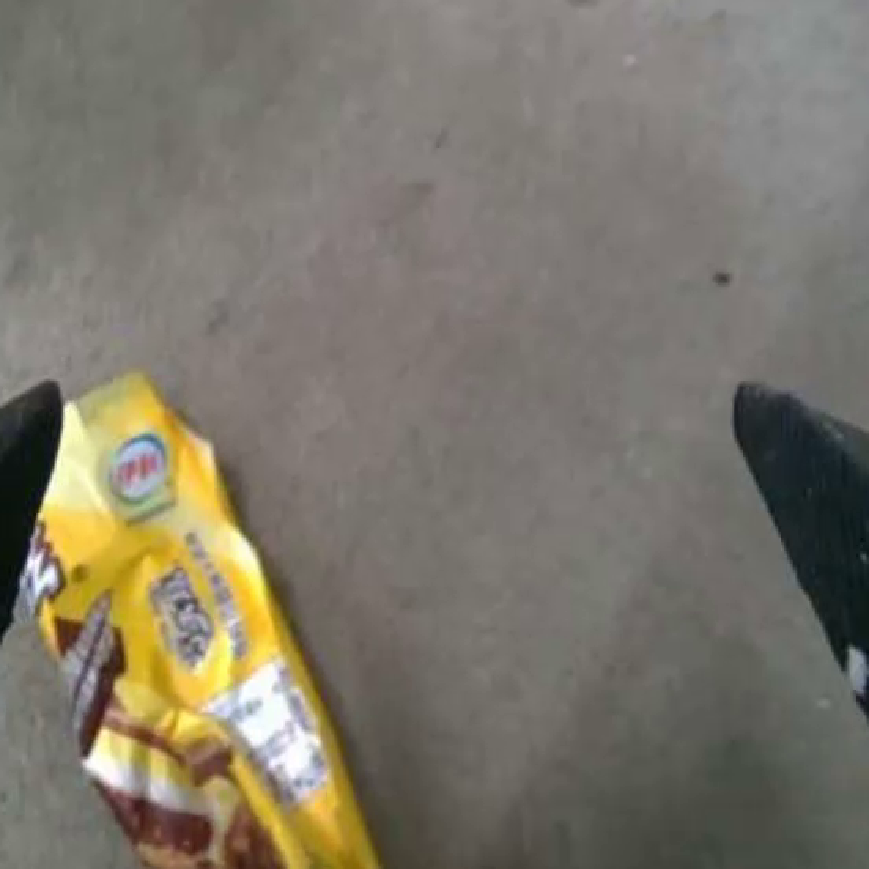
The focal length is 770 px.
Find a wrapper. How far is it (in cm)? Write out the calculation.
Location: (184, 654)
Edge pixels: (73, 719), (289, 624)
Span in pixels = √((289 - 73)² + (719 - 624)²) = 236 px
Physical span ≈ 6.7 cm
Distance from the camera = focal length · physical span / span in pixels = 770 · 6.7 / 236 = 21.9 cm
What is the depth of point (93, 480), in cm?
23.7
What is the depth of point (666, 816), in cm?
23.2
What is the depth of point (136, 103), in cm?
28.8
